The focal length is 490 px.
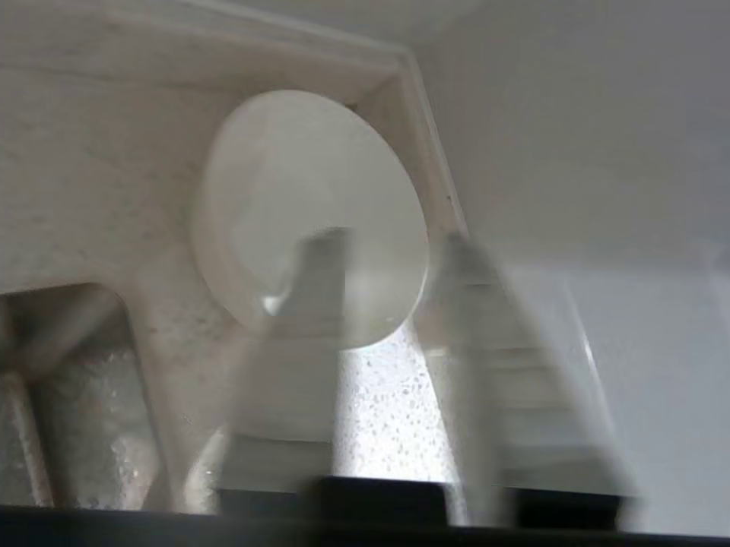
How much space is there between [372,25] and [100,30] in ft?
0.45

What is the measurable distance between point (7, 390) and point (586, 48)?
0.43 m

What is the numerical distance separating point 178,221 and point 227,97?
0.256 feet

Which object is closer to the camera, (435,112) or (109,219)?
(109,219)

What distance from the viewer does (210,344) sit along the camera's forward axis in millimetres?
220

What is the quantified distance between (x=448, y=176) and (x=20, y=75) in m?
0.22

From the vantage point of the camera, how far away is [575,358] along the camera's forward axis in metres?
0.27

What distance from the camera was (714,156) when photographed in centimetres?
20.8

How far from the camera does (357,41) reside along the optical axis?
0.27m

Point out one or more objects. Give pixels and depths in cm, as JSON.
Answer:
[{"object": "counter", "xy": [11, 174], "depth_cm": 17.7}]

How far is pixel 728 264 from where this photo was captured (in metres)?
0.21

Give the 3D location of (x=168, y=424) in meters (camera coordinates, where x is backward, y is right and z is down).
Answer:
(-0.208, -0.086, 0.066)

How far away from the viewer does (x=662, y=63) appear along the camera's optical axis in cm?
21.4

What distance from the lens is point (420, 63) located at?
295 mm

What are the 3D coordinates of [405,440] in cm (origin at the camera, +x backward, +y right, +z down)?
(-28.2, 2.3, 9.7)

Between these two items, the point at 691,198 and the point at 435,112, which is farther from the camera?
the point at 435,112

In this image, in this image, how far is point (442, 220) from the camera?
0.963 ft
